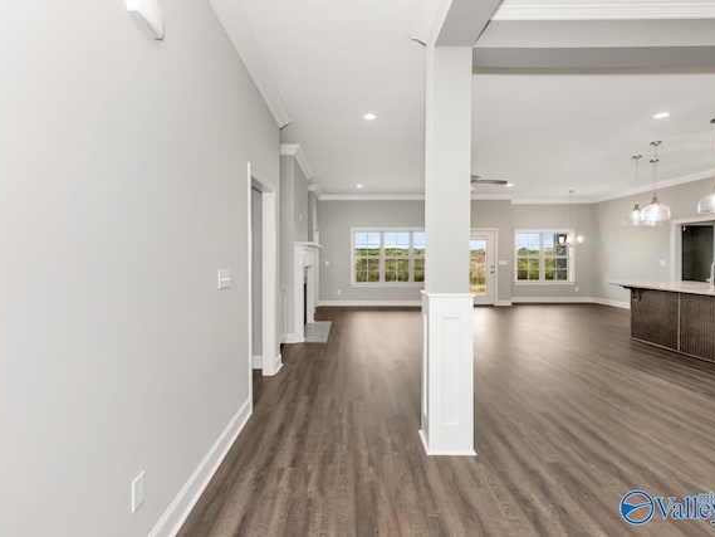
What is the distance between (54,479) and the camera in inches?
40.8

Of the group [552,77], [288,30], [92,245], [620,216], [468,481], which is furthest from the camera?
[620,216]

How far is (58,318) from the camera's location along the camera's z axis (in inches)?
41.1

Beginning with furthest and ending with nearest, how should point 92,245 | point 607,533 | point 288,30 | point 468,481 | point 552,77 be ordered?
point 552,77 → point 288,30 → point 468,481 → point 607,533 → point 92,245

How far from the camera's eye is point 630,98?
13.1ft

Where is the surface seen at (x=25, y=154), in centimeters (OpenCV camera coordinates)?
(-82, -28, 93)

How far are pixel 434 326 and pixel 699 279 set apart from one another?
30.2 feet

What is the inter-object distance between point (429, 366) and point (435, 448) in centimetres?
50

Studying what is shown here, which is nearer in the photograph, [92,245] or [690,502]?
[92,245]

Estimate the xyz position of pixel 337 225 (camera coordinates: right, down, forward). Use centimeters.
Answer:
(-51, -108, 973)

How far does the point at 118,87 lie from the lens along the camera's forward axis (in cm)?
131

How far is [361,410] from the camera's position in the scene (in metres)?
3.07

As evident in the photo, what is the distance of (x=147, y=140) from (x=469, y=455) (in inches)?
94.9

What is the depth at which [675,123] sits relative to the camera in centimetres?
473

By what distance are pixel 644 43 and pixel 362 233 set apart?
750 cm

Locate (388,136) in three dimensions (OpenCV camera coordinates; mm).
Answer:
(398, -1687, 4953)

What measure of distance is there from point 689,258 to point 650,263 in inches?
28.5

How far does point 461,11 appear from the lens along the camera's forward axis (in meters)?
2.10

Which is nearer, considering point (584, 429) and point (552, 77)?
point (584, 429)

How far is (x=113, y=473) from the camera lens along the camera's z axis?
1291mm

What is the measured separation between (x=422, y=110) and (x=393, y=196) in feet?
18.5

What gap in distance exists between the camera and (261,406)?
123 inches

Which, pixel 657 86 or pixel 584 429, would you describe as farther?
pixel 657 86
